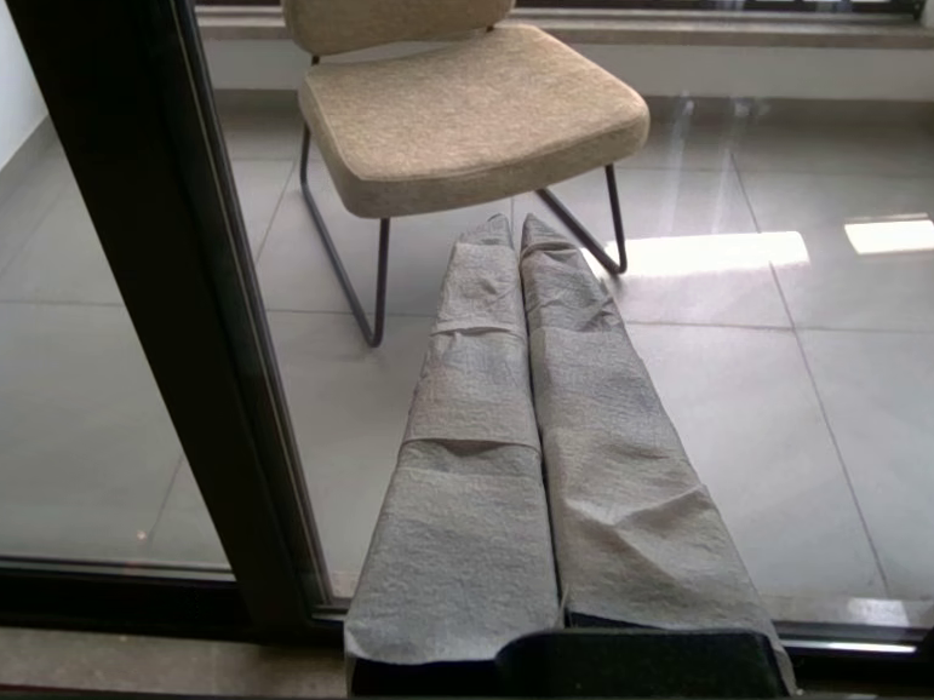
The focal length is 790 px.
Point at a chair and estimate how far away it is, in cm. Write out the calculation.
Position in the image: (458, 99)
Edges: (300, 104), (595, 63)
Size in pixels = √((595 - 300)² + (104 - 63)²) = 298 px
True size ≈ 60.3 cm
Distance from the camera = focal length · true size / size in pixels = 790 · 60.3 / 298 = 159.9 cm
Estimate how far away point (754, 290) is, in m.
1.664
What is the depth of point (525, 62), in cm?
163.3
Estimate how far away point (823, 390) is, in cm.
146.9
